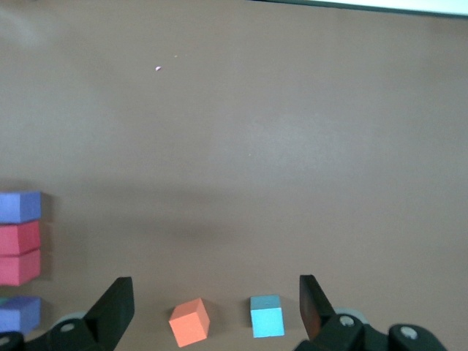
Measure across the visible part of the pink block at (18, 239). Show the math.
True size ≈ 6.0 cm
Edge pixels: (17, 225), (21, 254)
Size in the image = √((21 - 17)² + (254 - 225)²) = 29 px
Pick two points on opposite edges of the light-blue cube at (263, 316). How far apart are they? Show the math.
True size ≈ 6.0 cm
Edge pixels: (251, 318), (281, 314)
Size in the image = √((281 - 251)² + (318 - 314)²) = 30 px
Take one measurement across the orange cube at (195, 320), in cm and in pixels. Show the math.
True size ≈ 8.0 cm
Edge pixels: (172, 328), (208, 316)
Size in the image = √((208 - 172)² + (328 - 316)²) = 38 px
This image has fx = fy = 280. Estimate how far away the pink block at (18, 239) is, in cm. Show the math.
Distance from the camera = focal length · true size / size in the image = 280 · 6.0 / 29 = 57.9 cm
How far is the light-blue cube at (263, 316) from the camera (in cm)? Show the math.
Distance from the camera = focal length · true size / size in the image = 280 · 6.0 / 30 = 56.0 cm
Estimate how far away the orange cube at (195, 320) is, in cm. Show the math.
Distance from the camera = focal length · true size / size in the image = 280 · 8.0 / 38 = 58.9 cm
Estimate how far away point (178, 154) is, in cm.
61.2
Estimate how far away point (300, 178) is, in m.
0.605
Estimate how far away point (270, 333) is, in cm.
56.5
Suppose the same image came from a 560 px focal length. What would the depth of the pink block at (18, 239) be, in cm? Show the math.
Distance from the camera = focal length · true size / size in the image = 560 · 6.0 / 29 = 115.9 cm
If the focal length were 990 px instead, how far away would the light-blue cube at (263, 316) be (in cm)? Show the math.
Distance from the camera = focal length · true size / size in the image = 990 · 6.0 / 30 = 198.0 cm
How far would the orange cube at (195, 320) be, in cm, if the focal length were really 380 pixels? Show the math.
Distance from the camera = focal length · true size / size in the image = 380 · 8.0 / 38 = 80.0 cm
